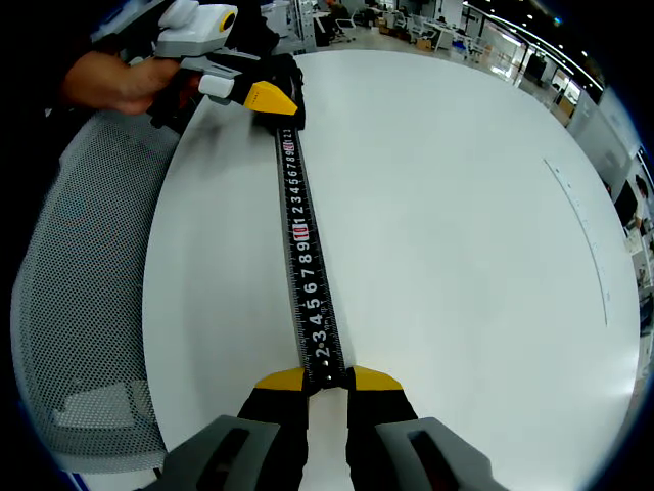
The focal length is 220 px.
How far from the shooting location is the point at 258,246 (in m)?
0.159

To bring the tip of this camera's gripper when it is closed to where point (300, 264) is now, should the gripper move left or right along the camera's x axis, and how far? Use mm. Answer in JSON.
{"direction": "left", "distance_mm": 21}

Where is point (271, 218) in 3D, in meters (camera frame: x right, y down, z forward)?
(-0.046, -0.033, 0.167)

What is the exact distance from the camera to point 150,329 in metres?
0.138

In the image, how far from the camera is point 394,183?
0.172 metres

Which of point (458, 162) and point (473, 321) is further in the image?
point (458, 162)

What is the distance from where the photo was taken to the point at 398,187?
17.1cm

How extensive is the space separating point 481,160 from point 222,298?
11.66 inches

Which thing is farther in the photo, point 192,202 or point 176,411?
point 192,202

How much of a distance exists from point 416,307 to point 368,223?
0.071 m

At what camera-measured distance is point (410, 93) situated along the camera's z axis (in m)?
0.234

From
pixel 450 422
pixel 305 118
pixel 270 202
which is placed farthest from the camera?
pixel 305 118

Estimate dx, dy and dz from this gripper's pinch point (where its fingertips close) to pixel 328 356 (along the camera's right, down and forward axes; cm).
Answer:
(-0.4, -1.1, -1.9)

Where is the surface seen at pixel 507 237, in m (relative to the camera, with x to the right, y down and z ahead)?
(0.166, -0.021, 0.151)

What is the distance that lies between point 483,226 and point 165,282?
28.9cm

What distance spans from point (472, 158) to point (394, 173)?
11.0 cm

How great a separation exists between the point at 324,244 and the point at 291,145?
0.341ft

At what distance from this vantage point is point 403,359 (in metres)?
0.126

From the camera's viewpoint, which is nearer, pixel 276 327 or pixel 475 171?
pixel 276 327

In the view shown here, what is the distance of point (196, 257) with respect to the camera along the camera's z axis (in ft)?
0.522

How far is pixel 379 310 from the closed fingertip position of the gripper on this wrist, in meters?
0.043

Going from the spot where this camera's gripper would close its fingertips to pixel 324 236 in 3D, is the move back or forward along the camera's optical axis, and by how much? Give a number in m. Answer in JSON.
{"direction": "forward", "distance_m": 0.032}

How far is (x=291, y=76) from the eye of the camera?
0.522ft

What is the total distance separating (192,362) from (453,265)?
0.702 ft

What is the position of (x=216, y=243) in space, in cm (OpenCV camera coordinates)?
(-9.4, -1.3, 16.2)

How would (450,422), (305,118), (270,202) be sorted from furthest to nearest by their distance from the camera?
(305,118), (270,202), (450,422)

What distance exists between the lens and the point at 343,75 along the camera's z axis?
0.851ft
